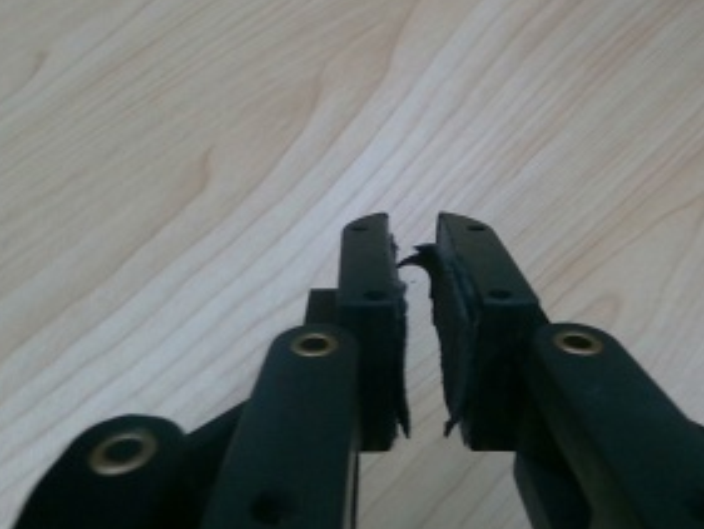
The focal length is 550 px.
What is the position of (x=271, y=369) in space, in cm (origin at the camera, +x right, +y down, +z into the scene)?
(-1.0, 1.4, 7.2)

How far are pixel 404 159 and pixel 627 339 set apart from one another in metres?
0.09

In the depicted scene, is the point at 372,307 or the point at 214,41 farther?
the point at 214,41

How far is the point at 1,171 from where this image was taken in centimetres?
19.9

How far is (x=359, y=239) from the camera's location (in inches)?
4.03

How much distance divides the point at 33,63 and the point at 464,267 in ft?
0.71

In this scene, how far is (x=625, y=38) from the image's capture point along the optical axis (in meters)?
0.20

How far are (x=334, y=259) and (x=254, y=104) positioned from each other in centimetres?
7.4

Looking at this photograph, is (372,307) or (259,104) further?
(259,104)

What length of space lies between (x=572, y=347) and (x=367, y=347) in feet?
0.10

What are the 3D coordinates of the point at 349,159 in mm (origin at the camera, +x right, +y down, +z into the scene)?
(-1, -36, 186)

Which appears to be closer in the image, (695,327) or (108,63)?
(695,327)

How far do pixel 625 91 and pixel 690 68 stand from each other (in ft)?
0.09

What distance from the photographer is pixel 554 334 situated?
7.6 cm

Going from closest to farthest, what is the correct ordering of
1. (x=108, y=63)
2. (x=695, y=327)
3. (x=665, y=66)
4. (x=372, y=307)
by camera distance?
1. (x=372, y=307)
2. (x=695, y=327)
3. (x=665, y=66)
4. (x=108, y=63)

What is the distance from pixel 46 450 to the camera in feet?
0.49

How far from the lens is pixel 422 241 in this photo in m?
0.17

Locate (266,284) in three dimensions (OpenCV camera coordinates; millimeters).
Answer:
(-26, 6, 166)

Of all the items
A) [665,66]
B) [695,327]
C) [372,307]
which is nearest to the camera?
[372,307]

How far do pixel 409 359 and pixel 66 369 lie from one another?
0.10m

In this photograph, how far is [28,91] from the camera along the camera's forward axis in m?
0.22

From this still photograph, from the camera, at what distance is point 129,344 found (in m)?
0.16

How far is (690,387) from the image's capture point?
139mm
